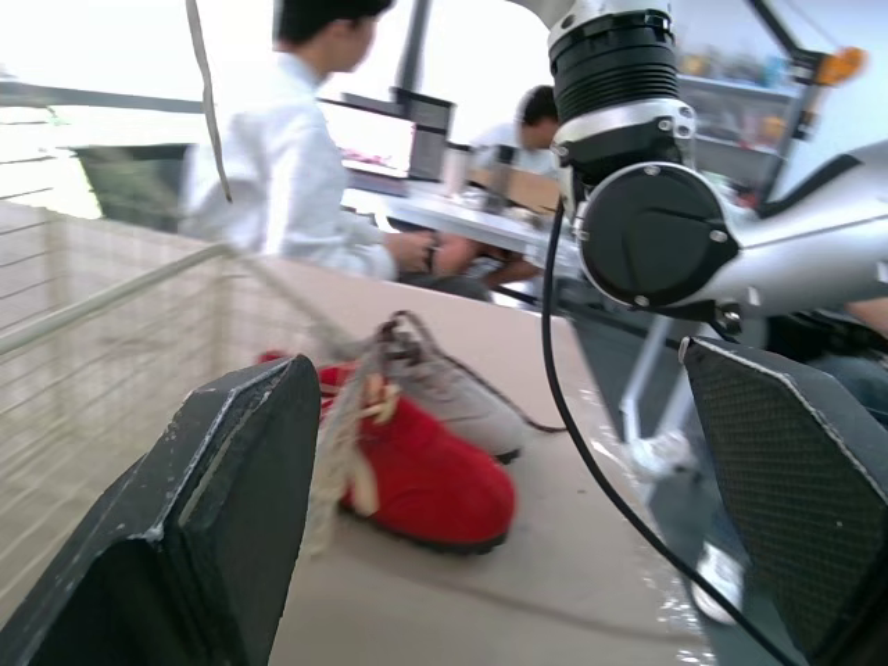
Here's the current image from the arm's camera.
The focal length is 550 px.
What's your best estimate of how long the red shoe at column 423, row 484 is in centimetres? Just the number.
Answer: 9.3
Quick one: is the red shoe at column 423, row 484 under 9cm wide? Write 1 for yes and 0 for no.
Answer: 1
